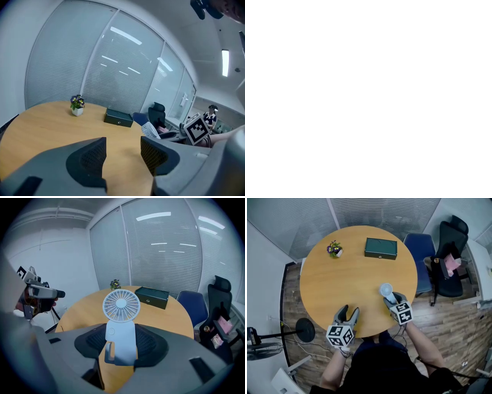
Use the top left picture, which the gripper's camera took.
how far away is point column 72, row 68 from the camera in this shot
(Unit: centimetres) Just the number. 78.7
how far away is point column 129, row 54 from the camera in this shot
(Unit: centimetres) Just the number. 99.4
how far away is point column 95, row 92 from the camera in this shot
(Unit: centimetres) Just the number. 97.2
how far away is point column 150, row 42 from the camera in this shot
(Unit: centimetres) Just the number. 104.4
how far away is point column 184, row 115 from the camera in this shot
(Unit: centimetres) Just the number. 221.8
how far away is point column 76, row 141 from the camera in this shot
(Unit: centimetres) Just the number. 25.8
